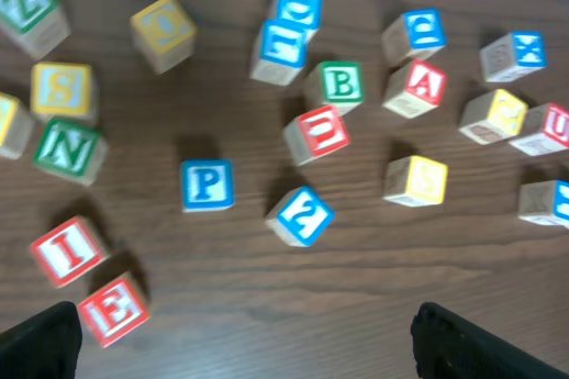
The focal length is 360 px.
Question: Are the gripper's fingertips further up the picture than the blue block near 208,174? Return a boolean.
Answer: False

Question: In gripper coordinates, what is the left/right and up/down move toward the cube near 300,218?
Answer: Right by 3.8 centimeters; down by 4.0 centimeters

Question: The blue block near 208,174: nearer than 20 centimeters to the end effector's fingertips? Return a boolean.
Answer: True

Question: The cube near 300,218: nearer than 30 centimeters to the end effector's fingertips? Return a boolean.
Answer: True

